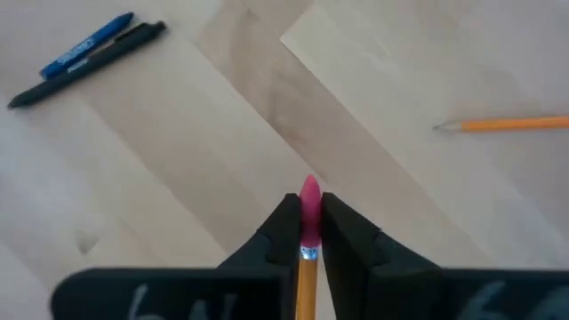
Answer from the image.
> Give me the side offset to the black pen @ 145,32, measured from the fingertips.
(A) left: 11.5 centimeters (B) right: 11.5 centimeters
A
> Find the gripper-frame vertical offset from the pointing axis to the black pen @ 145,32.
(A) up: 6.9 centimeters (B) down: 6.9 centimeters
A
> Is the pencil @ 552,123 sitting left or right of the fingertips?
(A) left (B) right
B
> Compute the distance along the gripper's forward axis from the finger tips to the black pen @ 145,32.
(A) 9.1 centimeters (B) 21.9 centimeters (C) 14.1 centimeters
C
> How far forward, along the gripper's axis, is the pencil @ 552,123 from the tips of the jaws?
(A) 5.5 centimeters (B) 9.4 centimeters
B
